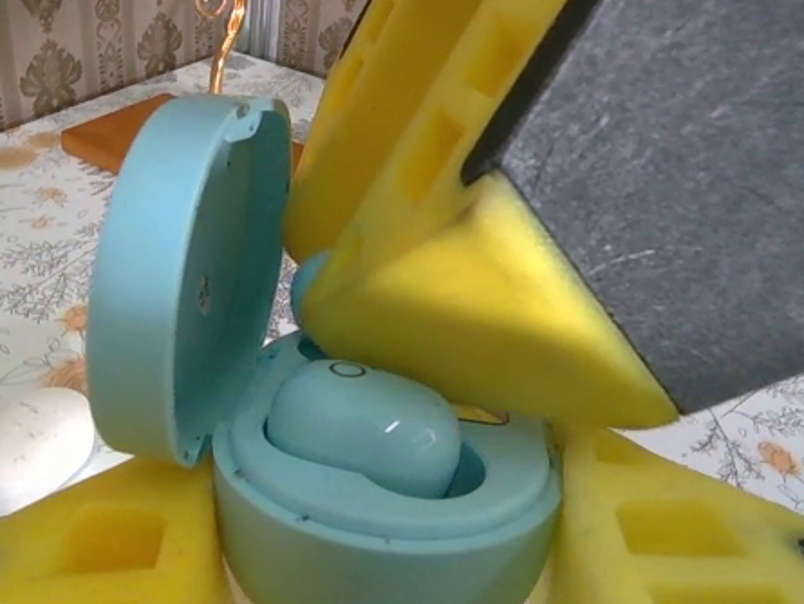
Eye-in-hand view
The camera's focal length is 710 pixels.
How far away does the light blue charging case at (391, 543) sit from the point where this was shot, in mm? 62 millimeters
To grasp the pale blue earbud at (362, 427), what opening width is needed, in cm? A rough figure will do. 1 centimeter
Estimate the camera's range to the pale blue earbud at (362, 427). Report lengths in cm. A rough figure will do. 7 centimeters
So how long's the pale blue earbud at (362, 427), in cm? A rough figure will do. 2 centimeters
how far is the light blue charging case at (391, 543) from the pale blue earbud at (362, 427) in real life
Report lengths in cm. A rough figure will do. 1 centimeter
